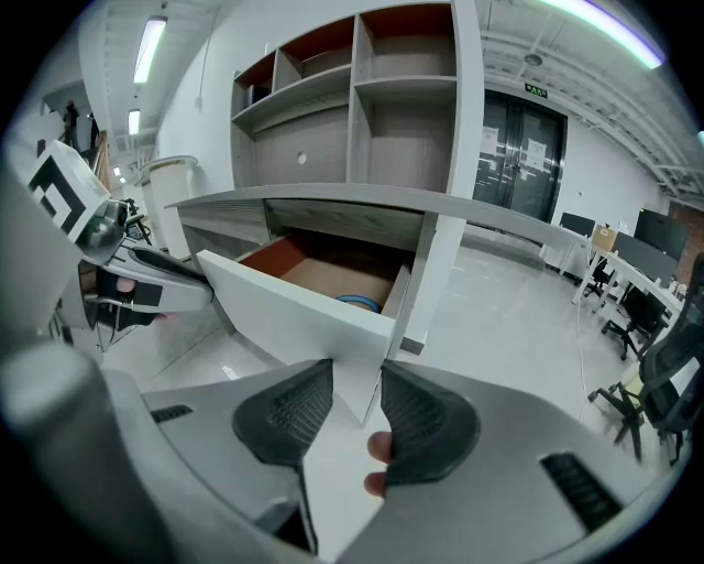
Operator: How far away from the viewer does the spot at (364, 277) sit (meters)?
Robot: Approximately 0.23 meters.
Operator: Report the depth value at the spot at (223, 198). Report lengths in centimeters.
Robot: Approximately 16 centimeters.
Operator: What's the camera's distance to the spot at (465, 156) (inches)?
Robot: Approximately 13 inches.
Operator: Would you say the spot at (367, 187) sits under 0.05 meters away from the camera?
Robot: No.
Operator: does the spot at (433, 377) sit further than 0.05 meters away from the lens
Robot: Yes.
